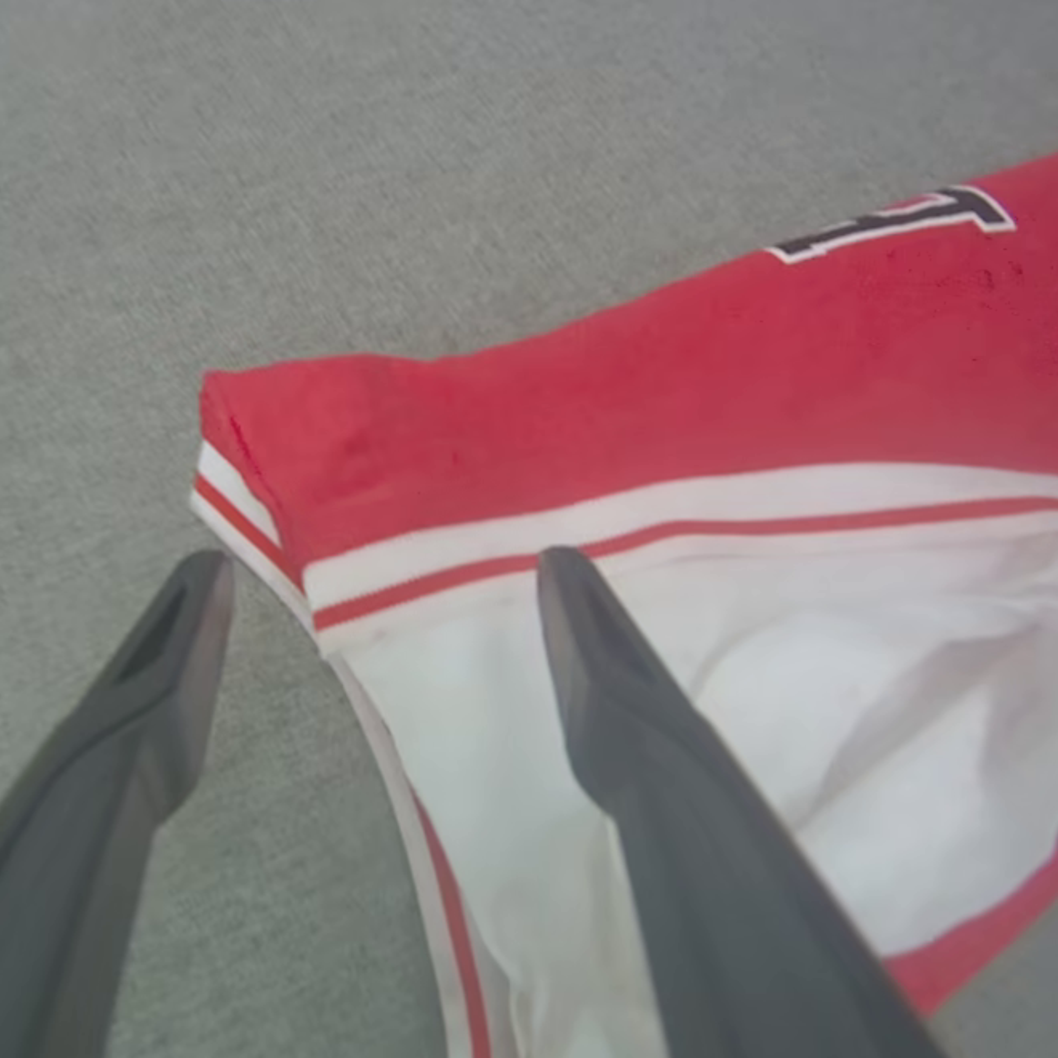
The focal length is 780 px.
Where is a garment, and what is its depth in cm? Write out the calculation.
Location: (986, 465)
Edges: (810, 234), (1010, 938)
Size in the image = sqrt((1010 - 810)**2 + (938 - 234)**2) = 732 px
Actual size ~ 17.3 cm
Distance from the camera = focal length * actual size / size in the image = 780 * 17.3 / 732 = 18.4 cm
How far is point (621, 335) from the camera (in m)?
0.20
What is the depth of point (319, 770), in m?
0.17
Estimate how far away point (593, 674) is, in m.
0.08
